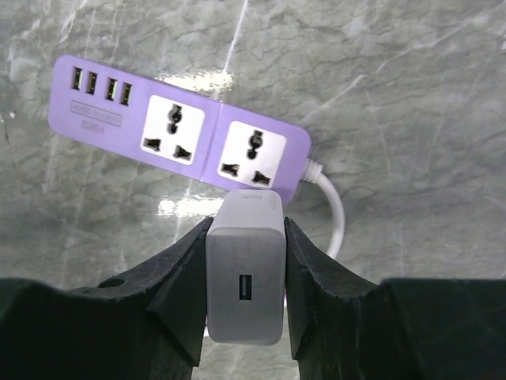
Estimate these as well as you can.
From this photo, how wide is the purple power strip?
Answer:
Roughly 4.8 cm.
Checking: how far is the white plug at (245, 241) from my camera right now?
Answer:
Depth: 11.7 cm.
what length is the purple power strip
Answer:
I'd say 15.9 cm.
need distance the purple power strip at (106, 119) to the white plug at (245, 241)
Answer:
Estimated: 12.8 cm.
